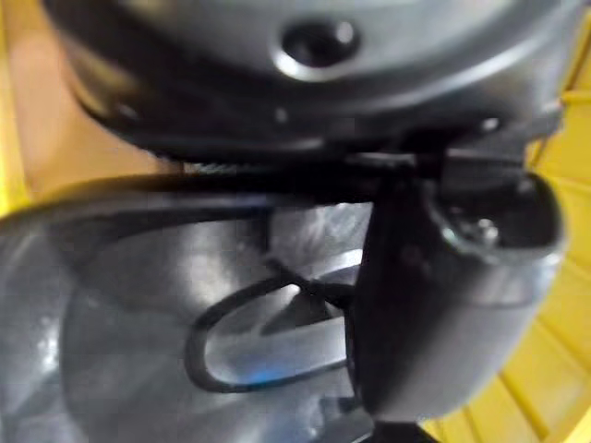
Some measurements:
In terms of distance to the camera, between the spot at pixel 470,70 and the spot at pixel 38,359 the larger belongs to the spot at pixel 38,359.
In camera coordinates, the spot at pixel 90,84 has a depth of 0.049 m.
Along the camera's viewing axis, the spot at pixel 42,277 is 0.063 m out.
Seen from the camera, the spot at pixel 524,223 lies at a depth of 0.049 m.
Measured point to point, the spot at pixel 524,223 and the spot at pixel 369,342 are 0.040 m apart.
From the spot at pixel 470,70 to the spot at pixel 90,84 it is 0.064 m.
